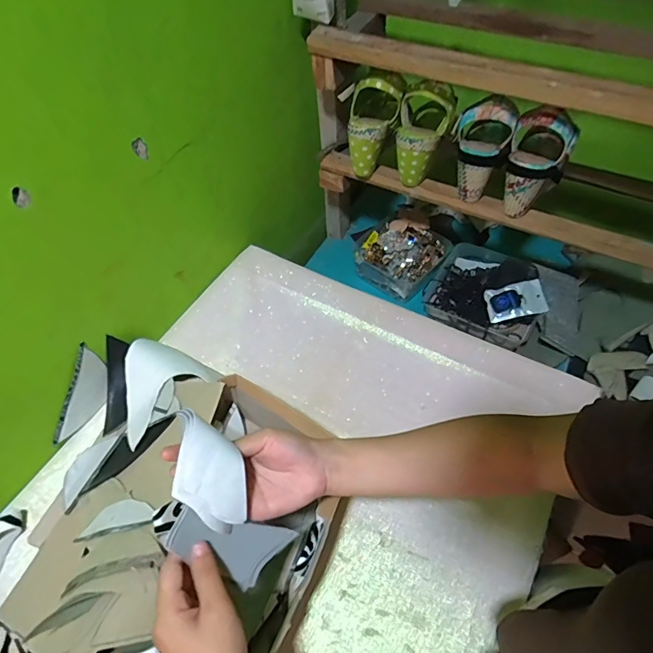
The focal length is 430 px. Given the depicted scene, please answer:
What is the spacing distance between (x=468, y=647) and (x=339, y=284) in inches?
20.17

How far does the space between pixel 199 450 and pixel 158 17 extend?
49.7 centimetres

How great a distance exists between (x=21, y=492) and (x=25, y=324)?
239 millimetres

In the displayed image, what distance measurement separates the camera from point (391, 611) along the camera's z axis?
18.92 inches

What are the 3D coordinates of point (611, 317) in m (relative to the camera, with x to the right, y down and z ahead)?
(0.515, -0.016, 0.774)

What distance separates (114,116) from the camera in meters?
0.500

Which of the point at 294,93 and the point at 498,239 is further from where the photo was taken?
the point at 498,239

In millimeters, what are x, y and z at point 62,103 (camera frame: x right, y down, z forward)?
(-259, -219, 434)

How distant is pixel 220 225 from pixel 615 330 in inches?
28.65

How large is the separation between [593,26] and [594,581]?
2.175 feet

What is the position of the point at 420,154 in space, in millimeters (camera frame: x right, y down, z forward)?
(141, -259, 655)

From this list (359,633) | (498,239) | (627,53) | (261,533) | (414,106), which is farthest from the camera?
(498,239)

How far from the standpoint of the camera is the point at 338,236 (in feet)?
3.292

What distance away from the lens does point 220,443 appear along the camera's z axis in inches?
14.15

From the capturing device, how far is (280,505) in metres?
0.377

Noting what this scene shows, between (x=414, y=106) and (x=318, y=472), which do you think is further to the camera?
(x=414, y=106)

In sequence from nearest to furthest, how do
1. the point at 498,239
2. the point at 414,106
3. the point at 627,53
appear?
1. the point at 627,53
2. the point at 414,106
3. the point at 498,239

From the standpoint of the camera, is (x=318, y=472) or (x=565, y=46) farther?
(x=565, y=46)

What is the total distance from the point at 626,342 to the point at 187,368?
750 millimetres

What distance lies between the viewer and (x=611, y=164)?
70.4 cm

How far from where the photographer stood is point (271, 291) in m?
0.732

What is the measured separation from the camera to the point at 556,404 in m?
0.595

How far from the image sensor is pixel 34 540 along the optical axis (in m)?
0.536
